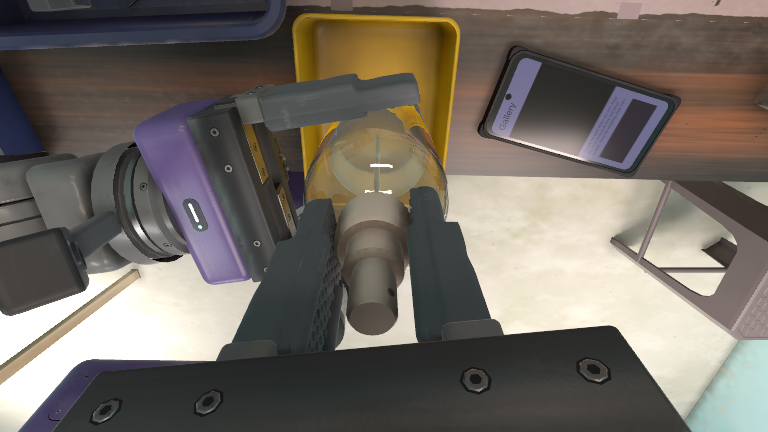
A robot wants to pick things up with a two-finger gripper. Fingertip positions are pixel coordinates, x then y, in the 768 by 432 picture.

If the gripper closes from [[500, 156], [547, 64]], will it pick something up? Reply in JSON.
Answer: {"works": false, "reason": "finger_hits_object"}

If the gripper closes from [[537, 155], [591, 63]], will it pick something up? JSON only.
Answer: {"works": true}

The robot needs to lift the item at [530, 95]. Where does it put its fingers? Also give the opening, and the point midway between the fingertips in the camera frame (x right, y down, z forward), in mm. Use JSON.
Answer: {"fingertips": [[551, 159], [600, 65]], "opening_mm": 90, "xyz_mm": [179, -95, 350]}

